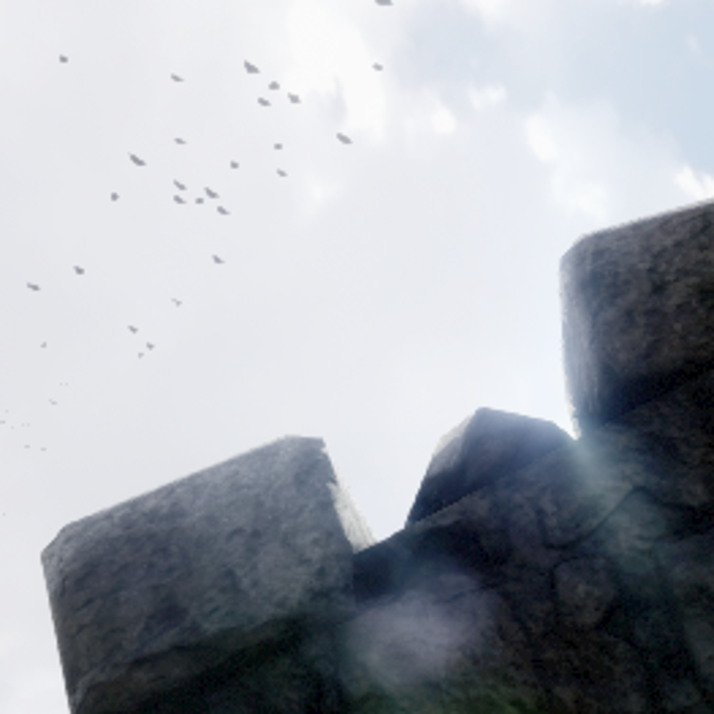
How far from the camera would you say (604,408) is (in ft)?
6.28

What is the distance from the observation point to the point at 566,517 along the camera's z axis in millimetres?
1717

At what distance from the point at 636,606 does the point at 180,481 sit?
1029 mm

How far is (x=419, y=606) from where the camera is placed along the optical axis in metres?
1.69

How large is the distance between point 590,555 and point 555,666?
236 mm

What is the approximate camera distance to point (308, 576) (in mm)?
1773

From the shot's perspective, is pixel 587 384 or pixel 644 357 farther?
pixel 587 384

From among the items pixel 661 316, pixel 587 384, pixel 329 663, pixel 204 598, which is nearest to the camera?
pixel 329 663

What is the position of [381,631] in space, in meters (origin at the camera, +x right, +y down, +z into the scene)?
(0.05, 0.55, 1.68)

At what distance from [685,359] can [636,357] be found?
0.10 m

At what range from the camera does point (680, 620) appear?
1.52 meters

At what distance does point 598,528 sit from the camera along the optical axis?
1.68 meters

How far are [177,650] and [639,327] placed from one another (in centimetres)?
121

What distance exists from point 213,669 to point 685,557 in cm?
97

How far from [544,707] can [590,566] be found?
293 mm

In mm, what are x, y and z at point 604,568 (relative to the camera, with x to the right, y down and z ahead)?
(482, 412, 1627)

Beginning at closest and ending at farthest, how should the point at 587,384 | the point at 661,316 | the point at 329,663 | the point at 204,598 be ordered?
the point at 329,663
the point at 204,598
the point at 661,316
the point at 587,384

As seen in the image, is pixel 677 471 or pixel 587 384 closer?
pixel 677 471

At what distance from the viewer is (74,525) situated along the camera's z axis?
1.97 meters

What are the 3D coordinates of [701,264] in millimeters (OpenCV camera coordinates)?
(768, -201, 1939)

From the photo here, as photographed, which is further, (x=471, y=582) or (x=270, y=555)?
(x=270, y=555)

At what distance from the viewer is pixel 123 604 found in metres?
1.83

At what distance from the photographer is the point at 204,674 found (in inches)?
67.6
